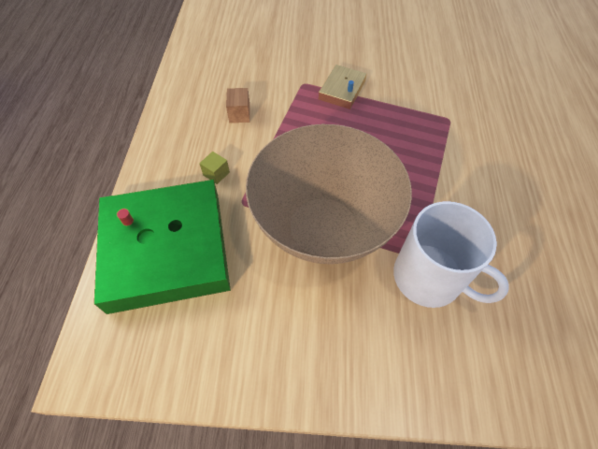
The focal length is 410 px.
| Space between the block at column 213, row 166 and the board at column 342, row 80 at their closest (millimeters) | 213 millimeters |
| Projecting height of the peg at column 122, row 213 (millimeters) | 18 millimeters |
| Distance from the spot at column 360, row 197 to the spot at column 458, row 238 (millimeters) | 139 millimeters |
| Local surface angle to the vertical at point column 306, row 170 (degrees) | 32 degrees |
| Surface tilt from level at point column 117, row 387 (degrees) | 0 degrees |
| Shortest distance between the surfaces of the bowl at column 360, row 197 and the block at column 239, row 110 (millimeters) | 151 millimeters |
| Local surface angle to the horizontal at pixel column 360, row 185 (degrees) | 57 degrees |
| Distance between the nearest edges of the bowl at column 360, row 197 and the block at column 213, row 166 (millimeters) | 94 millimeters |
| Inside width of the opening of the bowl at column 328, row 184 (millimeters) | 193 millimeters |
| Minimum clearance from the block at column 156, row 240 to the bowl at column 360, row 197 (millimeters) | 60 millimeters |
